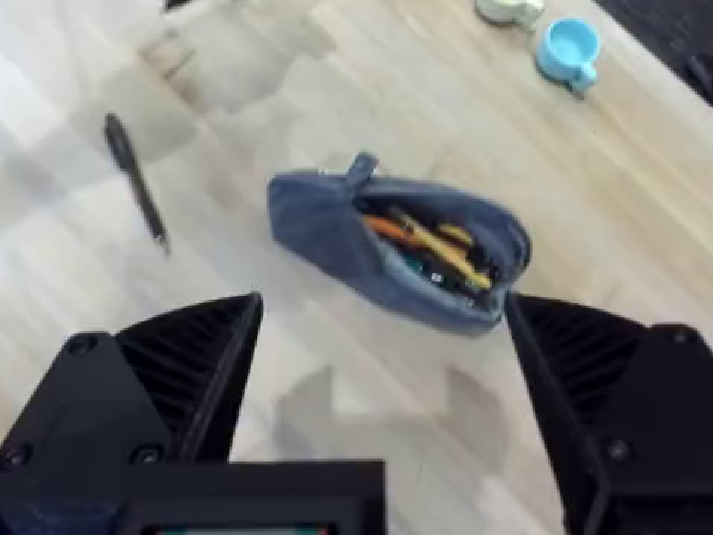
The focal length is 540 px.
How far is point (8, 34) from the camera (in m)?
0.520
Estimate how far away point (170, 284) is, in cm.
48.7
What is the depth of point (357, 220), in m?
0.429
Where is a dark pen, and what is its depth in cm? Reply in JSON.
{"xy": [137, 182], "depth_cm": 49.9}
